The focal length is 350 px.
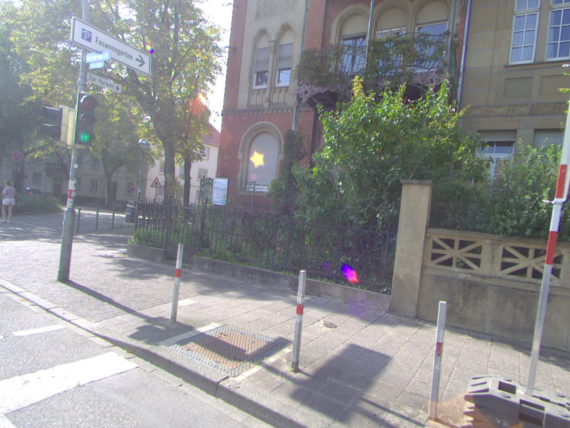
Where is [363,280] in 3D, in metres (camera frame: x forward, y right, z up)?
(6.01, 1.36, -1.10)

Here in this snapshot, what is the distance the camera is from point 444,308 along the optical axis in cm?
516

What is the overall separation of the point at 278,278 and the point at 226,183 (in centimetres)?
649

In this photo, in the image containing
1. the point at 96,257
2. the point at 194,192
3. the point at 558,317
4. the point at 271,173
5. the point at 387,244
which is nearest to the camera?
the point at 558,317

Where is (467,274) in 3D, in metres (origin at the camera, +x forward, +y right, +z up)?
(5.09, 2.68, -0.85)

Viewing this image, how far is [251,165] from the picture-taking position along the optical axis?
1442 centimetres

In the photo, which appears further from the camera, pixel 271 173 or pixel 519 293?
pixel 271 173

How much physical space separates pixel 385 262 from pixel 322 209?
1.47 metres

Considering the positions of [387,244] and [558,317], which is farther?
[387,244]

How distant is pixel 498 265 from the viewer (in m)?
4.90

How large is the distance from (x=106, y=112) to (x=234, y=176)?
197 inches

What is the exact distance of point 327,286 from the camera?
6.09 m

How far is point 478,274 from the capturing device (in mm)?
5013

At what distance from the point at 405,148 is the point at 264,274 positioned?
3343 millimetres

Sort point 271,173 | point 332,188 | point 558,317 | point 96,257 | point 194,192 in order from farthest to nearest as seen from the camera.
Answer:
point 194,192 > point 271,173 > point 96,257 > point 332,188 > point 558,317

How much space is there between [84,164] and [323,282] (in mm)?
53440

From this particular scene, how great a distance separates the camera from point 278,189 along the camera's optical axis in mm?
10592

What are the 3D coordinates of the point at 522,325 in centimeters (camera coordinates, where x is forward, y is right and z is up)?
(467, 321, -144)

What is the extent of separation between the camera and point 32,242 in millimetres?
10191

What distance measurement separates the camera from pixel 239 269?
23.0ft

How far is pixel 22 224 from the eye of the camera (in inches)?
586

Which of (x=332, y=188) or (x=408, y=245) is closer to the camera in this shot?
(x=408, y=245)

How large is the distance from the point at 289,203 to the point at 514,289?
6.80 metres
